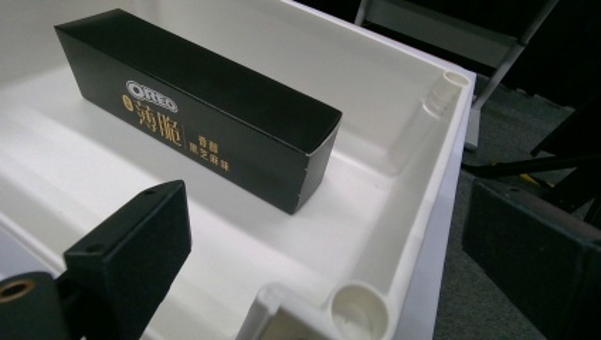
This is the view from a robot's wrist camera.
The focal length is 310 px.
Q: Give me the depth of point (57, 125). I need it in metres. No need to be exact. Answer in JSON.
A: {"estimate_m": 0.21}
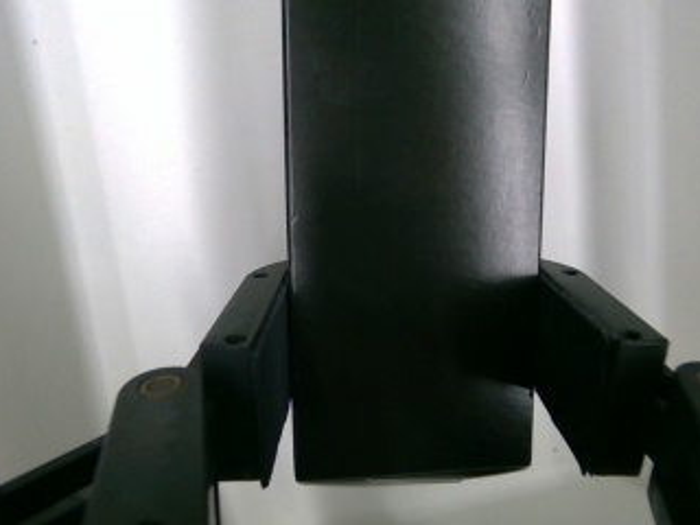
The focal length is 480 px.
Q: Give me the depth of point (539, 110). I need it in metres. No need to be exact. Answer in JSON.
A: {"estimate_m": 0.08}
